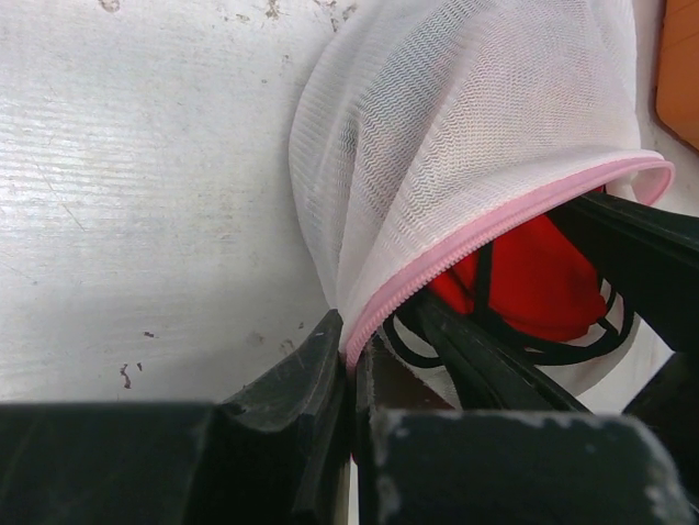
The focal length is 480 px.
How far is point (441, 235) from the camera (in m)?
0.103
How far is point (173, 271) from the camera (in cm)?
17.6
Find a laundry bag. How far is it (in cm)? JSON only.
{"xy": [464, 123], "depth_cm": 11.8}
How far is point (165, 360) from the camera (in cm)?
17.4
